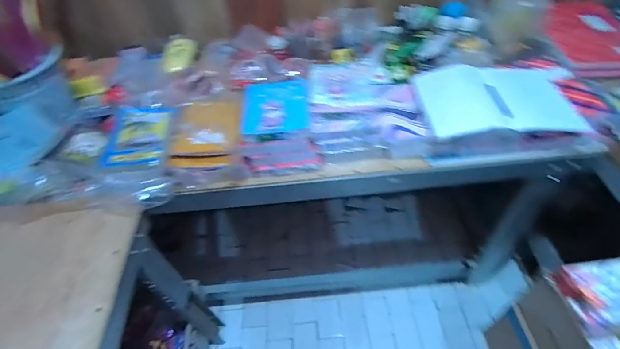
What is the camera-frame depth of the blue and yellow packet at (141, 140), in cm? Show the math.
Edge pixels: (98, 165), (174, 109)
True size across the line of sight ≈ 23.2 cm
Size in the image = sqrt((174 - 98)^2 + (165 - 109)^2) = 94 px
Focal length ≈ 340 px
Depth = focal length * true size / size in the image = 340 * 23.2 / 94 = 83.9 cm
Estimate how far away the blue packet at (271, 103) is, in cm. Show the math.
Edge pixels: (242, 107), (309, 107)
True size across the line of sight ≈ 16.6 cm
Size in the image = 309 - 242 = 67 px
Depth = focal length * true size / size in the image = 340 * 16.6 / 67 = 84.2 cm
